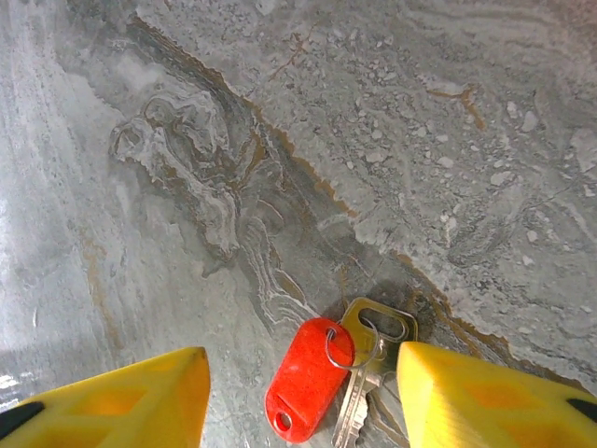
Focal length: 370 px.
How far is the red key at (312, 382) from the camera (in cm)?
13.1
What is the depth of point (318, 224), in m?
0.131
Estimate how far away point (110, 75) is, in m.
0.197
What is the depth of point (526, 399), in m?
0.065
